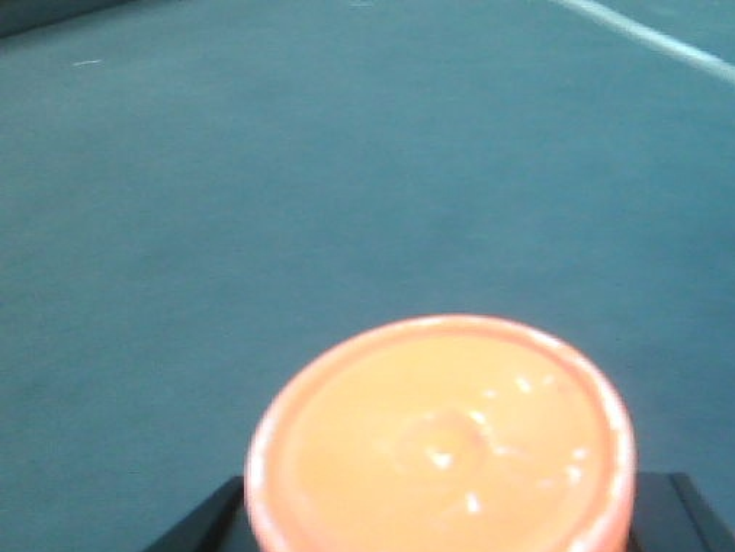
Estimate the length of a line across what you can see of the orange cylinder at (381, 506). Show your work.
True size ≈ 4.7 cm
Edge pixels: (246, 506), (632, 506)
Apparent size = 632 − 246 = 386 px
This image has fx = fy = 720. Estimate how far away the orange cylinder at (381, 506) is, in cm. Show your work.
Distance = focal length × true size ÷ apparent size = 720 × 4.7 ÷ 386 = 8.8 cm
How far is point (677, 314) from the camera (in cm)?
54.9
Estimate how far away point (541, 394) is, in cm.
9.8
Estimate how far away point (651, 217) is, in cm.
63.3
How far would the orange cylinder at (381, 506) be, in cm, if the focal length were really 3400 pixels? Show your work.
Distance = focal length × true size ÷ apparent size = 3400 × 4.7 ÷ 386 = 41.4 cm
